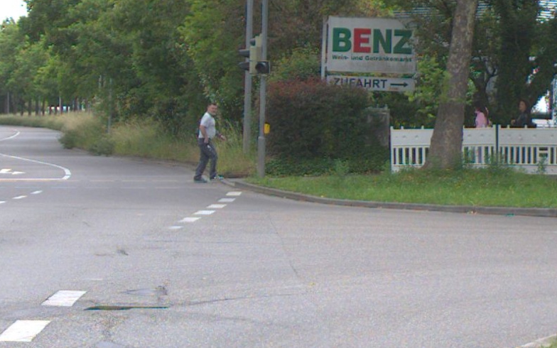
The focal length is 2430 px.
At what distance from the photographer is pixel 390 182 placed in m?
46.1

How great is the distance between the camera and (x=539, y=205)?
38.2 meters

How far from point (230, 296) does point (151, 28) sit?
169 ft

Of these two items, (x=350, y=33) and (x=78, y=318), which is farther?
(x=350, y=33)

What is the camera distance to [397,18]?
55.2 meters

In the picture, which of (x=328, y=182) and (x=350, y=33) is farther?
(x=350, y=33)

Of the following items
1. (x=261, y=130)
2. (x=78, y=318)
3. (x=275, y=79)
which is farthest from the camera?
(x=261, y=130)

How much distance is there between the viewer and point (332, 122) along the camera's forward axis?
176ft

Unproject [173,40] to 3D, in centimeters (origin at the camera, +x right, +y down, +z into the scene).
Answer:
(-320, -407, 7427)

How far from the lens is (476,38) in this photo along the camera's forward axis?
46.5 metres

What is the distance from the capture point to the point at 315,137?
53.5 m

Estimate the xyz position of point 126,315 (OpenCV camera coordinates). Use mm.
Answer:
(-1119, 1036, 17886)

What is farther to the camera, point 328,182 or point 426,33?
point 426,33

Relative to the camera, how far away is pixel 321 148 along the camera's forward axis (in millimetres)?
53496

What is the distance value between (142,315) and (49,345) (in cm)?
246

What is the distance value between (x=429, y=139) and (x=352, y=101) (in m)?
4.36

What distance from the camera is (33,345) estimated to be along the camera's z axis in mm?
15467

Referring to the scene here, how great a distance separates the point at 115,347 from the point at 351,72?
40.4m

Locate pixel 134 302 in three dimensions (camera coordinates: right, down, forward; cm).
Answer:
(-113, 101, 1915)

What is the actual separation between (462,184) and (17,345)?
2913 cm

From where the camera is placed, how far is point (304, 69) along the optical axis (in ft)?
182

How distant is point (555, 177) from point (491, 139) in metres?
4.19

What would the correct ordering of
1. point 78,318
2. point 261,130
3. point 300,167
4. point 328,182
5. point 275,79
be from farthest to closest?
point 261,130, point 275,79, point 300,167, point 328,182, point 78,318
